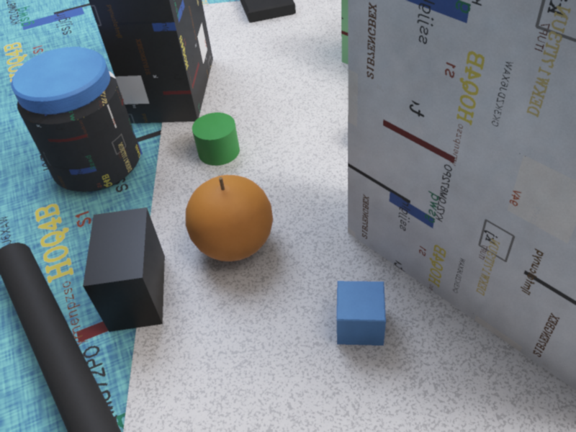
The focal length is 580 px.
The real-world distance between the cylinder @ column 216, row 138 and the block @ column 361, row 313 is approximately 7.9 inches.
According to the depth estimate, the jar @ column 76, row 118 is 16.6 inches from the camera.
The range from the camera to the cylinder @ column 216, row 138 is 18.4 inches.
